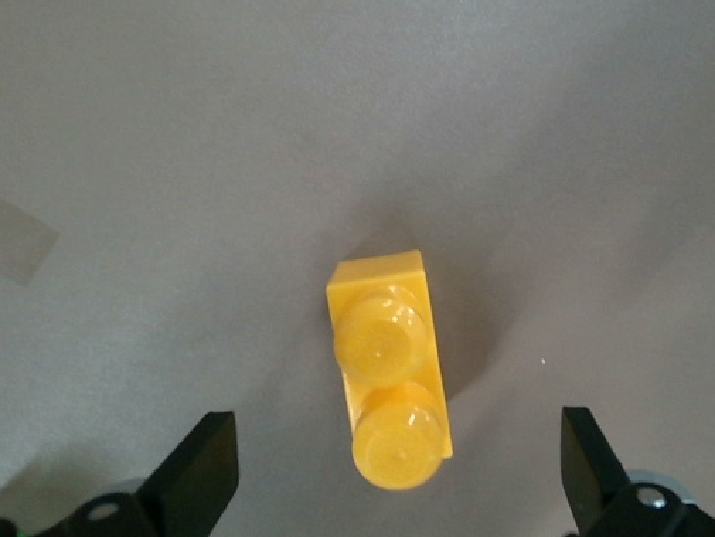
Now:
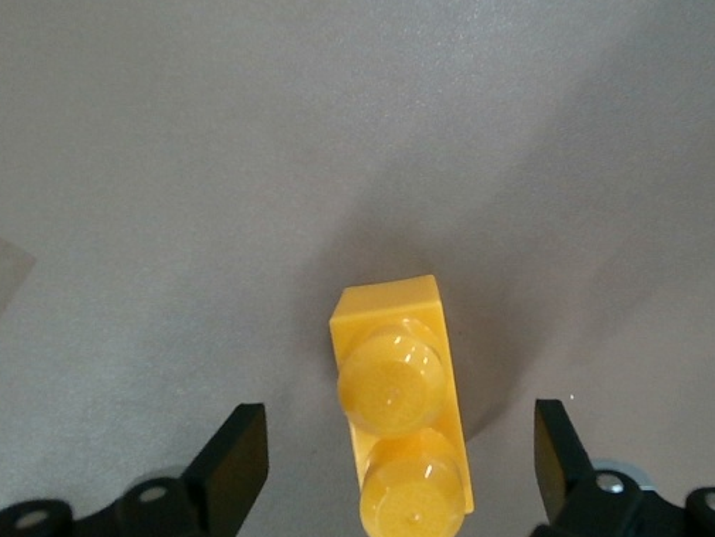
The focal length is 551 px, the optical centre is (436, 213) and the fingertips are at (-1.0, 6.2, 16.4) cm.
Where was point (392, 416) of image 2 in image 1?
[381, 367]
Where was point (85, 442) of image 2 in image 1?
[104, 399]
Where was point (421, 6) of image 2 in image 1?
[409, 6]
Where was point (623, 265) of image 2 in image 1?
[592, 244]
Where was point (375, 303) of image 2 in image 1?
[367, 273]
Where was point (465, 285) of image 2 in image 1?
[447, 260]
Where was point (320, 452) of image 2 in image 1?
[316, 409]
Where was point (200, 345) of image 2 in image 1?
[208, 312]
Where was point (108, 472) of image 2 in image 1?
[125, 426]
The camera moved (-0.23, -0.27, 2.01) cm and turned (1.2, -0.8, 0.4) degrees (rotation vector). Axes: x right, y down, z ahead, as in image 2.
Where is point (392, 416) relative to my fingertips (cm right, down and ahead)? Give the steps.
Match in image 1: (381, 367)
Lens distortion: small
Corrected for the turn = (381, 367) rotated by (-1.2, 0.8, -0.4) degrees = (390, 380)
Shift in y = 380 − 416 = -36 px
Pixels from centre = 380 − 213 = 167 px
Depth = (focal length × move down − pixels from centre × move ahead) / shift = (551 × (-0.27) − 167 × 2.01) / (-36) = (-148.77 − 335.67) / (-36) = -484.44 / (-36) = 13.5 cm
Right of the camera = (x − centre x) × depth / focal length = (392 − 436) × 13.5 / 551 = -1.1 cm
Down from the camera = (y − centre y) × depth / focal length = (416 − 213) × 13.5 / 551 = 5.0 cm
From the fingertips = (right, down, depth) − fingertips = (-1.1, 5.0, 13.5) − (-1.0, 6.2, 16.4) = (-0.1, -1.2, -2.9) cm
Between the fingers? maybe
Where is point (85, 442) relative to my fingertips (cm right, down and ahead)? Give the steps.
Match in image 1: (104, 399)
Lens distortion: small
Corrected for the turn = (104, 399) rotated by (-1.2, 0.8, -0.4) degrees = (113, 413)
Shift in y = 413 − 442 = -29 px
Pixels from centre = 413 − 213 = 200 px
Depth = (focal length × move down − pixels from centre × move ahead) / shift = (551 × (-0.27) − 200 × 2.01) / (-29) = (-148.77 − 402) / (-29) = -550.77 / (-29) = 19.0 cm
Right of the camera ≈ -12.3 cm
Down from the camera ≈ 8.0 cm
From the fingertips = (right, down, depth) − fingertips = (-12.3, 8.0, 19.0) − (-1.0, 6.2, 16.4) = (-11.3, 1.8, 2.6) cm
Between the fingers? no
